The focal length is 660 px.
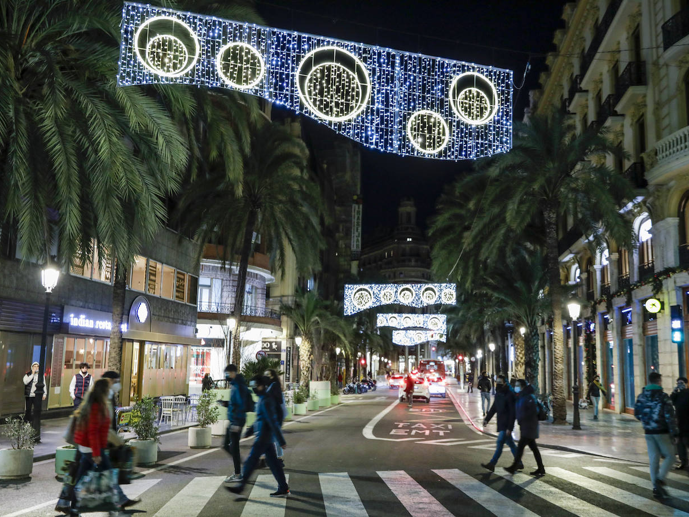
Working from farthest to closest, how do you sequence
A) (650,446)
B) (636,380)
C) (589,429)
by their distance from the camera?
(636,380) → (589,429) → (650,446)

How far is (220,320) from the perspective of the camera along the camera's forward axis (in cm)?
4601

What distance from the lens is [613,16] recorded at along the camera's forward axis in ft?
97.2

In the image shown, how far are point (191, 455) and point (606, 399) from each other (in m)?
23.8

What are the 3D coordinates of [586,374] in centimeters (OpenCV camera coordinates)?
(1334, 639, 3652)

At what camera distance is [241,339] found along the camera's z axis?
165ft

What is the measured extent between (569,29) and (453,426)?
26601 millimetres

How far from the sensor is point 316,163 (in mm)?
76841

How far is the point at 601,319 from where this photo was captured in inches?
1328

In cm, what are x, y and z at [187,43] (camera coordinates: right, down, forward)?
(-300, -410, 1268)

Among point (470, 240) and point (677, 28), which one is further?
point (470, 240)

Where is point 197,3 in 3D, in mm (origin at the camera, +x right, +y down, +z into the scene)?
(-3685, -6415, 16734)

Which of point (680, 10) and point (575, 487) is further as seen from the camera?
point (680, 10)

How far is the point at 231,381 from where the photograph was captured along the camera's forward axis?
1184 cm

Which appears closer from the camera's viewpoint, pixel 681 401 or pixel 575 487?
pixel 575 487

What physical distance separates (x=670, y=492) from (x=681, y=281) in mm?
14136

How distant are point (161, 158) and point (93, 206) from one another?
6.14 feet

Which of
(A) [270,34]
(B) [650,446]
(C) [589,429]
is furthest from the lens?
(C) [589,429]

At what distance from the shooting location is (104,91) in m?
14.8

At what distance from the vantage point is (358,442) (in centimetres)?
1794

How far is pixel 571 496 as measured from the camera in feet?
33.7

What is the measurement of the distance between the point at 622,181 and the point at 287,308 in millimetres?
26116

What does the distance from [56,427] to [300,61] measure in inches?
578
